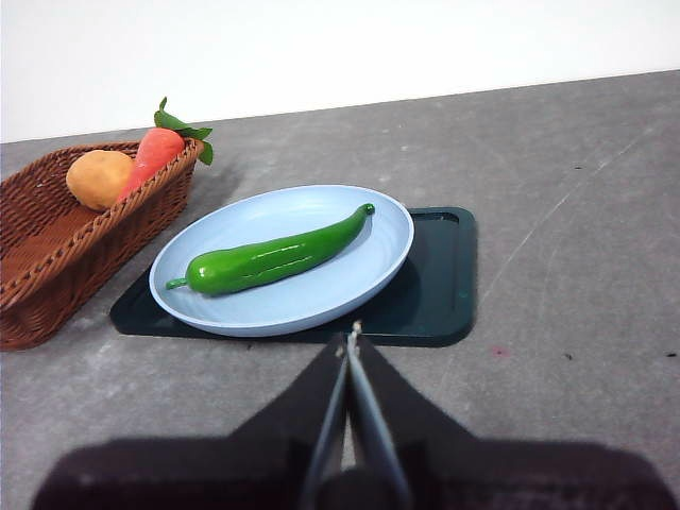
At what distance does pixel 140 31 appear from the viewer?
714 millimetres

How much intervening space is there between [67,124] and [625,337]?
34.46 inches

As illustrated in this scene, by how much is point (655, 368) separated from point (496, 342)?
81 mm

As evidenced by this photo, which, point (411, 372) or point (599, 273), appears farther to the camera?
point (599, 273)

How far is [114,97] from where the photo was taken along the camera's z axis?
0.778 meters

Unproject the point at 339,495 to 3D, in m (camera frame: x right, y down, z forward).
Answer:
(-0.002, 0.044, 0.086)

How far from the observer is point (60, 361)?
33.5 cm

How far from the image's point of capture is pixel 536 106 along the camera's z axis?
607mm

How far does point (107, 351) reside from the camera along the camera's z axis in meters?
0.337

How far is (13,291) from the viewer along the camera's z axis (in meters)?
0.301

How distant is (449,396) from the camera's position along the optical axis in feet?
0.858

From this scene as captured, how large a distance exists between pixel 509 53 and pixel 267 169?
372 millimetres

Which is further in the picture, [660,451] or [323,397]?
[660,451]

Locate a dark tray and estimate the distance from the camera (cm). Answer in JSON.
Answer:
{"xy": [436, 288], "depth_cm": 33.5}

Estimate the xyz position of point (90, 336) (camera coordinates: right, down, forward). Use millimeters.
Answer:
(-189, 61, 354)

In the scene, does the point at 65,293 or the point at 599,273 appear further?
the point at 65,293

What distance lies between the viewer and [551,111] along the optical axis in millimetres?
588

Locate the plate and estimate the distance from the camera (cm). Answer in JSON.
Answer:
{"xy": [245, 308], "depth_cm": 33.9}

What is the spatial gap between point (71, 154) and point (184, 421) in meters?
0.385
